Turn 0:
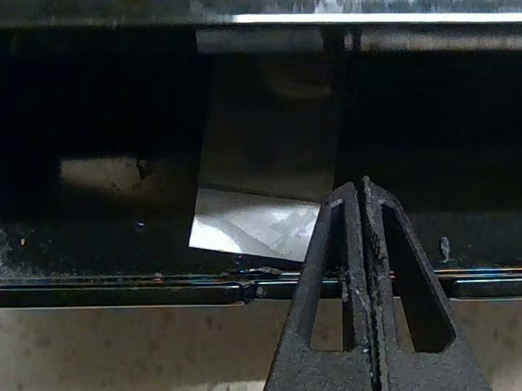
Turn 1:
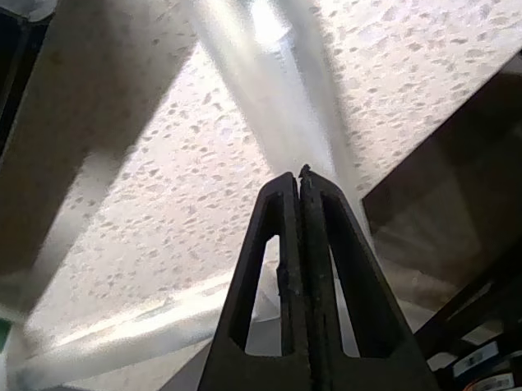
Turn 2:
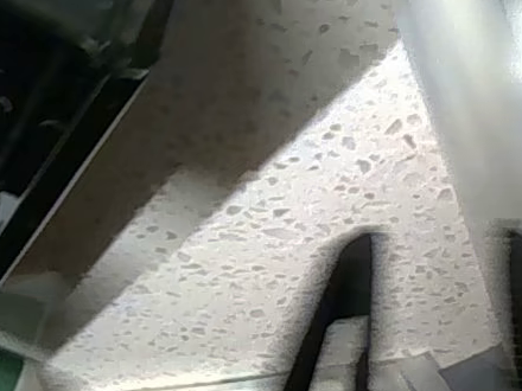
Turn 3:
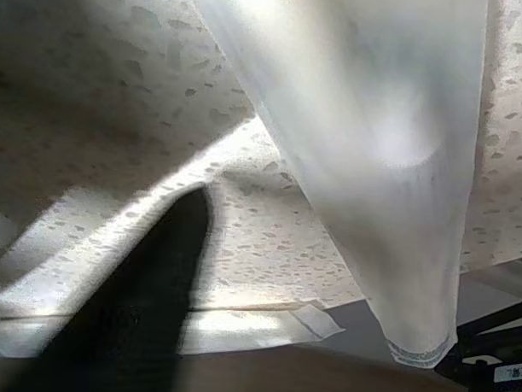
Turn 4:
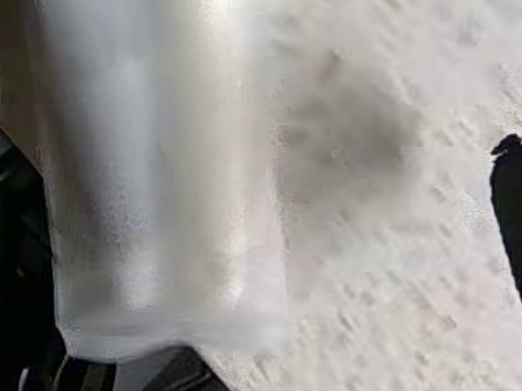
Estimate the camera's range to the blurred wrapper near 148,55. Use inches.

4.7 inches

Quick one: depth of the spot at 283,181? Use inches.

5.7 inches

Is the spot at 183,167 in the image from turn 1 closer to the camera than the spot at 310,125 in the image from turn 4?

no

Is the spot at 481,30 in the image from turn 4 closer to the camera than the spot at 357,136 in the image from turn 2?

yes

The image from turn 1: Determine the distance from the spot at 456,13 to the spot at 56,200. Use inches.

6.8 inches

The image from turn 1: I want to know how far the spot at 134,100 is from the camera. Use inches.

7.7 inches

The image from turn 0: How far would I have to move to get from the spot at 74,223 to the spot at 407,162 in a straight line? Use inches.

4.6 inches

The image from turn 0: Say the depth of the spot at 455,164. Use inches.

6.5 inches

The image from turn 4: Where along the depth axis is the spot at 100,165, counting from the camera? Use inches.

4.9 inches

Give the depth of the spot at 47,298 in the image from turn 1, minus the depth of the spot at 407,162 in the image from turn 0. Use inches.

4.7 inches

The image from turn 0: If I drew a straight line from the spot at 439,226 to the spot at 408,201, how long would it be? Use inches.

0.5 inches

